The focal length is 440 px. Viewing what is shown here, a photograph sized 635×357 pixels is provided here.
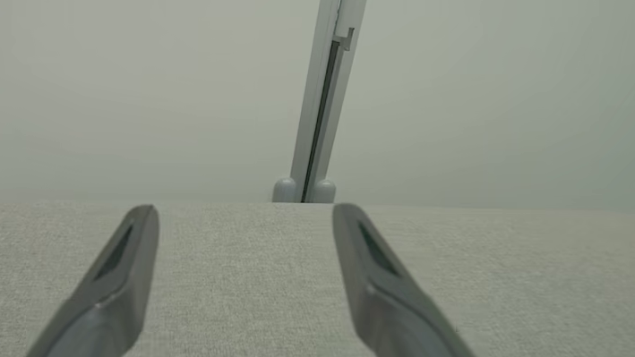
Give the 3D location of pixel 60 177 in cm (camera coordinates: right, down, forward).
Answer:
(-41.7, -0.3, 66.4)

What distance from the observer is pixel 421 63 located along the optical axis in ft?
2.441

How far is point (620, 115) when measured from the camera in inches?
34.71

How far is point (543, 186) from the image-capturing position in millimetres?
922

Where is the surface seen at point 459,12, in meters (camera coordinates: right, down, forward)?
(0.218, -0.258, 0.719)

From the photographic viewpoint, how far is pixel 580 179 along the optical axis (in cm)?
93.4

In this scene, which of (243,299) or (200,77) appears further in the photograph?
(200,77)

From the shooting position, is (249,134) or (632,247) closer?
(632,247)

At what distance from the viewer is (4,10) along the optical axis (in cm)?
53.9

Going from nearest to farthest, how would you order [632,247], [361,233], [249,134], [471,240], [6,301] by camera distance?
[361,233] < [6,301] < [471,240] < [632,247] < [249,134]

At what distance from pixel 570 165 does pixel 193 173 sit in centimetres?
71.8

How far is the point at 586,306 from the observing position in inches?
14.31

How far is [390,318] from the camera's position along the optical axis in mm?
76

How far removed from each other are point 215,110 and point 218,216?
0.322 m

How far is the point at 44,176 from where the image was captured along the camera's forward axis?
0.657 metres

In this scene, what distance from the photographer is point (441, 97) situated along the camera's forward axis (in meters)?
0.781

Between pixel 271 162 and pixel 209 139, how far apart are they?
11.7 cm

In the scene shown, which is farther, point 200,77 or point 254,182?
point 254,182

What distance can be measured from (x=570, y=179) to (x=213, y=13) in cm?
75.1

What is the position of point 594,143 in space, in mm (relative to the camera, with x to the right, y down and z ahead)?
(519, -66, 900)

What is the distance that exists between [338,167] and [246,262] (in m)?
0.482

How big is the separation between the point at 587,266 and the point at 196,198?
557mm

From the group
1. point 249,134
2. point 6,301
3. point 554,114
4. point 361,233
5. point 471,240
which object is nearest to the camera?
point 361,233
